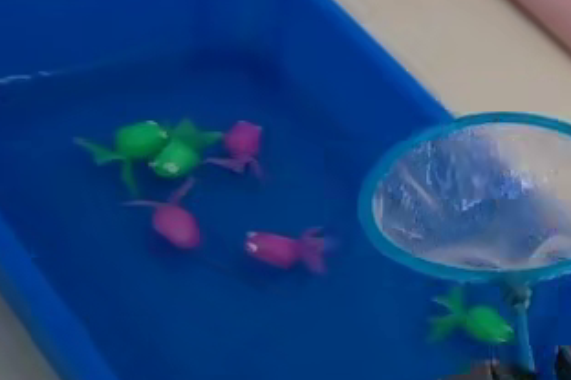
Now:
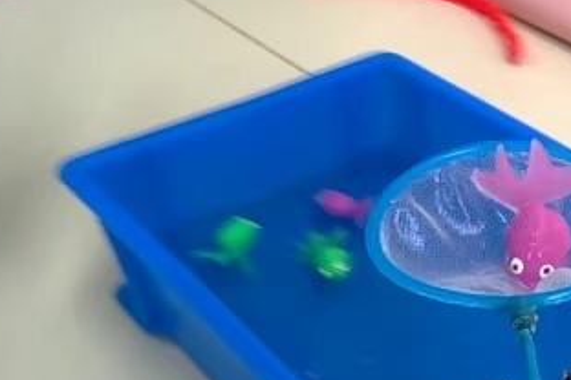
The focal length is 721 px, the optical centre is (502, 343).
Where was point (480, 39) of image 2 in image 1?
out of view
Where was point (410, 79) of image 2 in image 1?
out of view
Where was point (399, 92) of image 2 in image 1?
out of view
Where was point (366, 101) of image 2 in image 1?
out of view
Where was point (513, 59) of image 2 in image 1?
out of view
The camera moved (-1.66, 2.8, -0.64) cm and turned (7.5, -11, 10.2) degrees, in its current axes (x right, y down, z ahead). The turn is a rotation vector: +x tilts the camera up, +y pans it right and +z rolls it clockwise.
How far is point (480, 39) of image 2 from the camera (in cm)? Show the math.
Match in image 1: out of view, so can't triangulate
Estimated depth ≈ 64.1 cm
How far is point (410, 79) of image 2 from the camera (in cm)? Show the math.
Match in image 1: out of view, so can't triangulate
Estimated depth ≈ 41.4 cm
